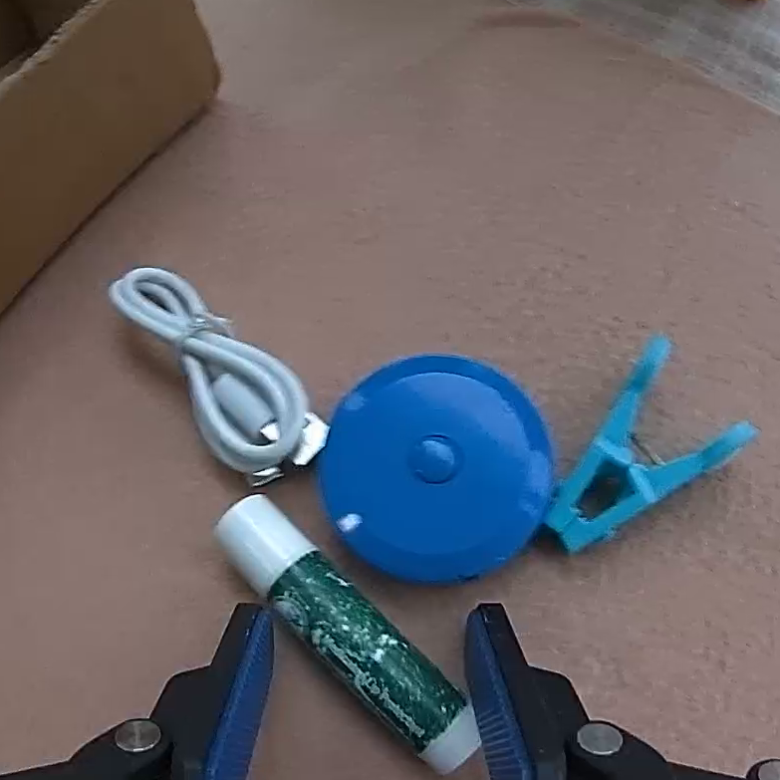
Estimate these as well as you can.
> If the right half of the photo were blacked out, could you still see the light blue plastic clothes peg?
no
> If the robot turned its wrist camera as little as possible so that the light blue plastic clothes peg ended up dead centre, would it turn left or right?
right
